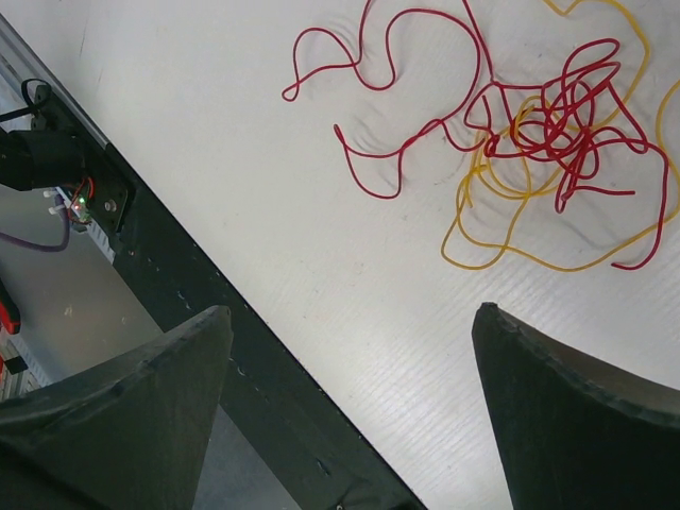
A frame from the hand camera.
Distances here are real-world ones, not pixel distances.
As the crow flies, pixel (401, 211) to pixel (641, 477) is 0.270 meters.
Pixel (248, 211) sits 0.409 meters from the camera.
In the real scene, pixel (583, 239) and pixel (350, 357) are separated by 0.202 meters, point to point.
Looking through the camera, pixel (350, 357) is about 0.379 meters away.
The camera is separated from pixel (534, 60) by 0.255 meters.
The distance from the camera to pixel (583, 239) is 0.260 meters.
